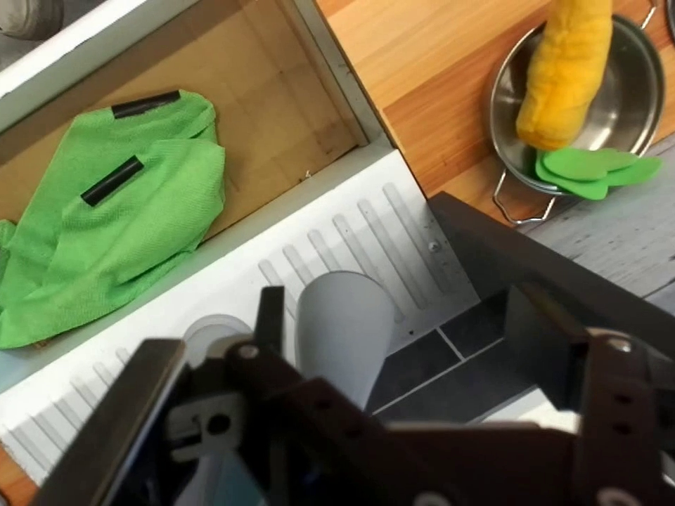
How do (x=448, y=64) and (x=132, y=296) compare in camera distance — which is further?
(x=132, y=296)

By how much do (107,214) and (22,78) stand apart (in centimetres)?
10.8

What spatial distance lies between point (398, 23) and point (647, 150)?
165mm

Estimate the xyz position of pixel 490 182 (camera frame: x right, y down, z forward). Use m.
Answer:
(0.090, -0.042, 0.309)

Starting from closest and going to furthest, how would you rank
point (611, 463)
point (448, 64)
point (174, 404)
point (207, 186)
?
point (611, 463), point (174, 404), point (448, 64), point (207, 186)

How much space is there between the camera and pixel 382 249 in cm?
32.3

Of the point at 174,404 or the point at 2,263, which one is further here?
the point at 2,263

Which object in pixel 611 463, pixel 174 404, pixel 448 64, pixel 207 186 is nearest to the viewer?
pixel 611 463

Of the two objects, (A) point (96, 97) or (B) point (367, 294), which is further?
(A) point (96, 97)

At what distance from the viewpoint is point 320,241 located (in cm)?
31.9

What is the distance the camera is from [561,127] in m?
0.272

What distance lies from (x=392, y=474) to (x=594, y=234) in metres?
0.237

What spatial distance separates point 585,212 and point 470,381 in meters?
0.114

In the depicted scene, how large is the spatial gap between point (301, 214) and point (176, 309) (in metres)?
0.101

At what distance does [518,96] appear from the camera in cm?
29.1

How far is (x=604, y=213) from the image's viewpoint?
28.2 centimetres

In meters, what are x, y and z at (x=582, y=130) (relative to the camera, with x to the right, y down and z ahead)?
(0.137, -0.069, 0.295)

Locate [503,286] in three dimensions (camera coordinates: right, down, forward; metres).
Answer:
(0.080, 0.016, 0.254)

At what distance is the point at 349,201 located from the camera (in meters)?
0.313

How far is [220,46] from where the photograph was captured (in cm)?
36.7

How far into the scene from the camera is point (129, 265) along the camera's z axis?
36.1 cm

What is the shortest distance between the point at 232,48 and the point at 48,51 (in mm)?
123

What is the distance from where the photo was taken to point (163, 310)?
327 mm
